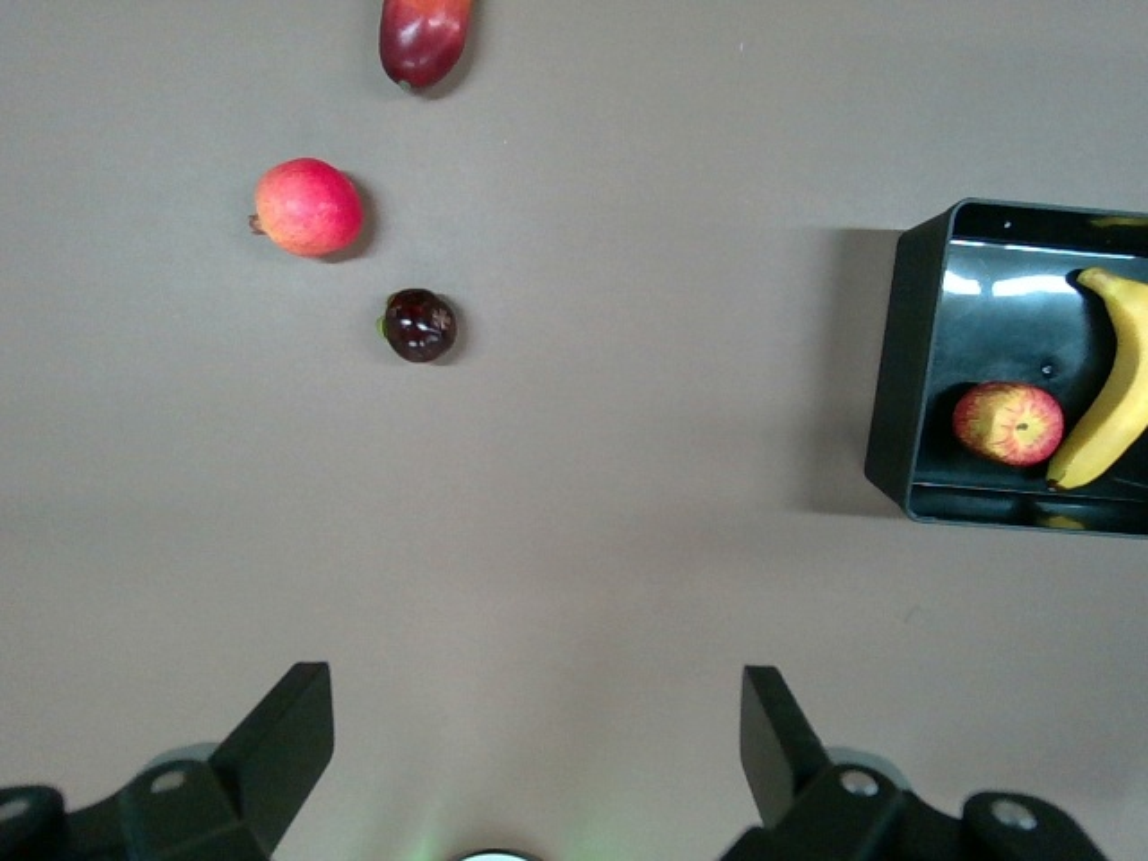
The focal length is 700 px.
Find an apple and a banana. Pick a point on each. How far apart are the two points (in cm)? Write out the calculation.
Apple: pixel (1008, 426), depth ≈ 55.3 cm
Banana: pixel (1111, 384), depth ≈ 59.4 cm
Difference across the image ≈ 12.0 cm
Depth difference = 59.4 - 55.3 = 4.1 cm
Total distance = √(difference across the image² + depth difference²) = √(12.0² + 4.1²) = 12.7 cm
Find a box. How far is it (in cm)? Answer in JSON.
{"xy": [892, 359], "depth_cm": 58.7}
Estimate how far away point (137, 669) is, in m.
0.66
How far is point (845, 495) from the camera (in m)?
0.64
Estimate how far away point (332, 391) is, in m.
0.62
